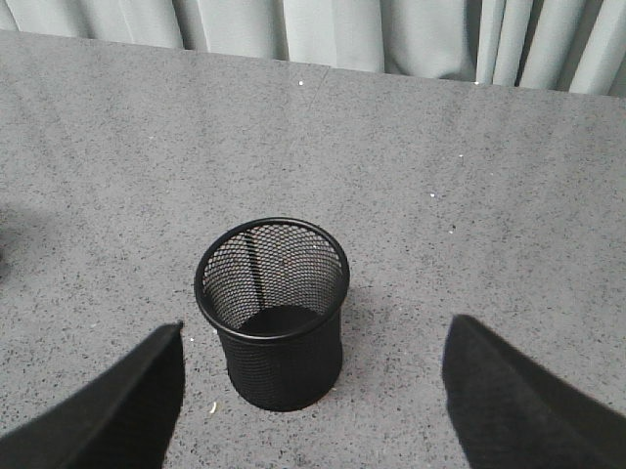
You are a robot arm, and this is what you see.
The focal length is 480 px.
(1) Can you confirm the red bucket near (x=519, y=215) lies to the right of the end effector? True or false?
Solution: can't see any red bucket
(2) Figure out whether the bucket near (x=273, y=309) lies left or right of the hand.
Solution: left
